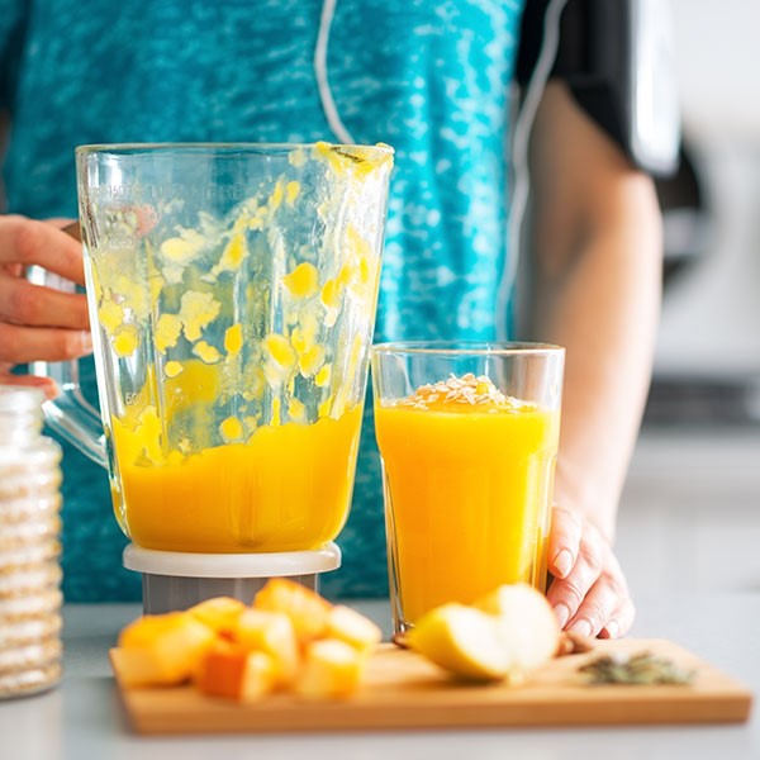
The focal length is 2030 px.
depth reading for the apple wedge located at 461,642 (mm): 903
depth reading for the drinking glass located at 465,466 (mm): 1035
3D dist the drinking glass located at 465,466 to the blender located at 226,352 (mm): 135
